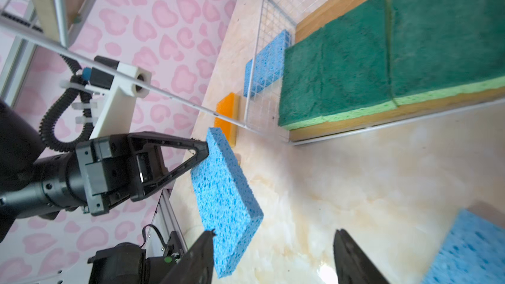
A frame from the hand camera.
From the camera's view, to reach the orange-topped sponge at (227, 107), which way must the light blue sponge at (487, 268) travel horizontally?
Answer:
left
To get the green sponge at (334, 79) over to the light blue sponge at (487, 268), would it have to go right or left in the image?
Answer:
right
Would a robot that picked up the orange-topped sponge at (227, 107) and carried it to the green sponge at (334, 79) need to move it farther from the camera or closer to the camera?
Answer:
closer
